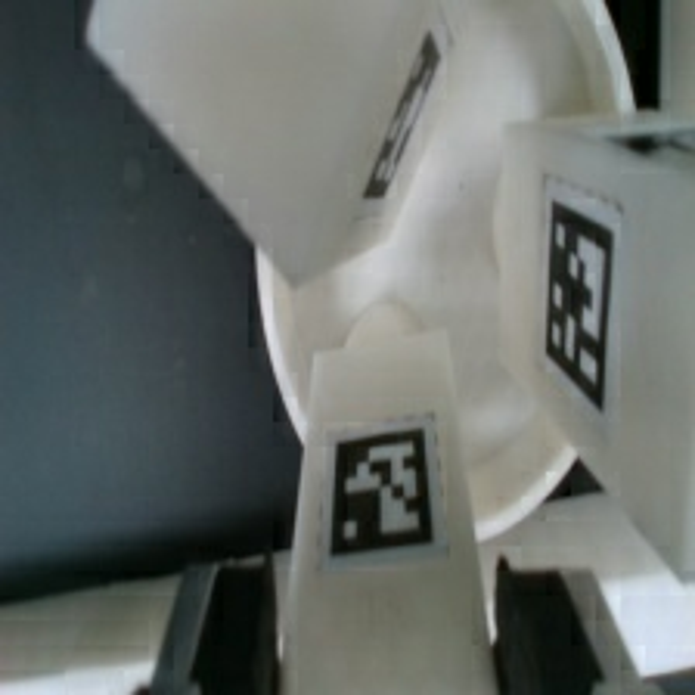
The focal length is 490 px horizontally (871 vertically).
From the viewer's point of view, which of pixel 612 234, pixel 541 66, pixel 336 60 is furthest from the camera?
pixel 541 66

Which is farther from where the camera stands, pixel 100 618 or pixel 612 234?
pixel 100 618

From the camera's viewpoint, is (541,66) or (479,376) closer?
(541,66)

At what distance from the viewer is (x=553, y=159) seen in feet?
0.34

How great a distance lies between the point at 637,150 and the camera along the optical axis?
0.09 metres

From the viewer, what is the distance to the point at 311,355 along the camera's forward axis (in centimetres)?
15.2

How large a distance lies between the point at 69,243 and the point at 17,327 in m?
0.03

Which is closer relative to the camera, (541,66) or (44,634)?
(541,66)

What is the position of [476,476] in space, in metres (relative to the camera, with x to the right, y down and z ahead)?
(0.042, 0.026, 0.166)

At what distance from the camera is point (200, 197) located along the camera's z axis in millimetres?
167

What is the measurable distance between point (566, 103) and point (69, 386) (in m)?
0.18

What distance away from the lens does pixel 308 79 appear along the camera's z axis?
0.07 meters

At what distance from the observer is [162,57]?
6.7cm

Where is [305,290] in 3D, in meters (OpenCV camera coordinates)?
(-0.015, -0.009, 0.153)

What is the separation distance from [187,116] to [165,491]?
0.453 feet

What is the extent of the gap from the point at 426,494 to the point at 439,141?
0.276ft

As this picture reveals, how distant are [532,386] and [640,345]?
3.9 centimetres

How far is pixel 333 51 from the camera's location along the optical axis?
6.6cm

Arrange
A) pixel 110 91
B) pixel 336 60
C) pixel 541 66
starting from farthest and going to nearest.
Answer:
pixel 110 91 → pixel 541 66 → pixel 336 60

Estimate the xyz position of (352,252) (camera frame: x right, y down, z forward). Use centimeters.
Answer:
(0.0, -1.0, 10.1)

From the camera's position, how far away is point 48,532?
0.19 metres

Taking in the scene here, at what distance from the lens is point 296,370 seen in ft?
0.47

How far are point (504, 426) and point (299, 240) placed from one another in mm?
115
